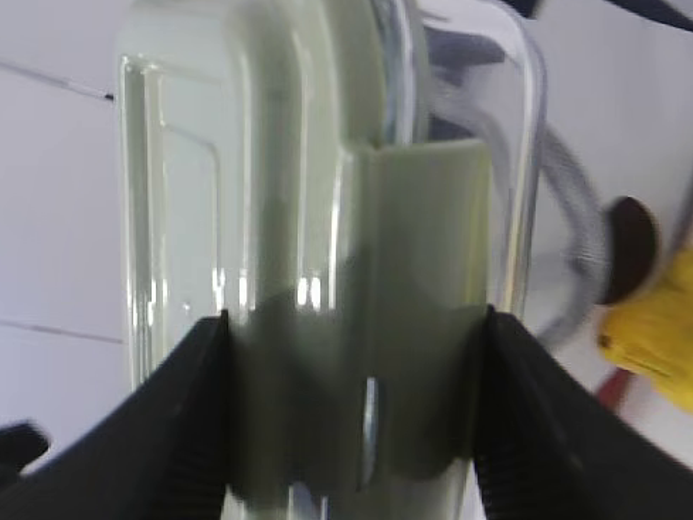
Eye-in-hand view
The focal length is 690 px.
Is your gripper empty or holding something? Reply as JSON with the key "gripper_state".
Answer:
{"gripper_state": "holding something"}
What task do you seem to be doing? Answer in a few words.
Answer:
handling a pale green container
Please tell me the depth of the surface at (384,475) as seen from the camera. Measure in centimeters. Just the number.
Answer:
10.7
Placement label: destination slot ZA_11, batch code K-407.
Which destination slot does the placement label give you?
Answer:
The label gives the destination slot as ZA_11.
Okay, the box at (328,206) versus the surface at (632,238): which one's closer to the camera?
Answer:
box at (328,206)
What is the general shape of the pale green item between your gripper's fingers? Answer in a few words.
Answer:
boxy with rounded edges
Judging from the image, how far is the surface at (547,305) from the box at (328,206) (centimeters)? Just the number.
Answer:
21.4
